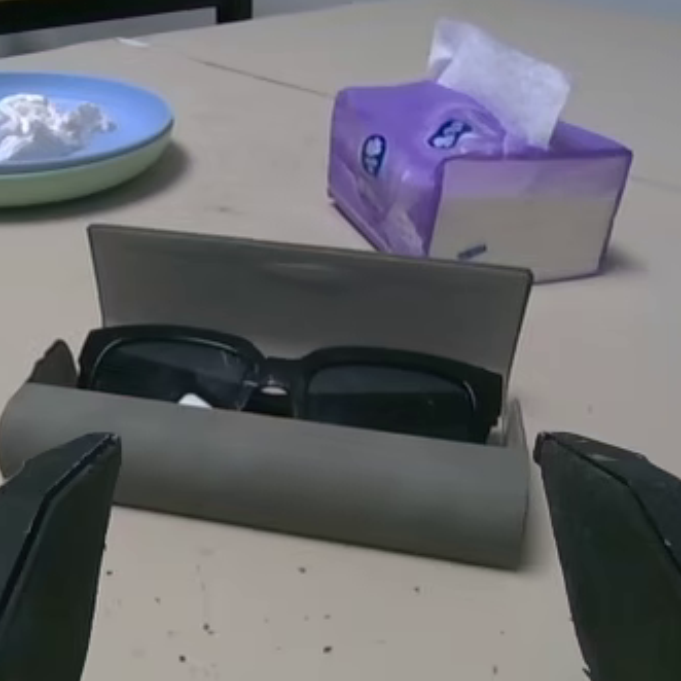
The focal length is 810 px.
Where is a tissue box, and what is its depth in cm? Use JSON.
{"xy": [410, 180], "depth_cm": 34.7}
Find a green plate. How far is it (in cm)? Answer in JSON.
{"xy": [81, 180], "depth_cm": 42.9}
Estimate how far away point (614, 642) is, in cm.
9.8
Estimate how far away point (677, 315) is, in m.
0.352
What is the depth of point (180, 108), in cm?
61.5
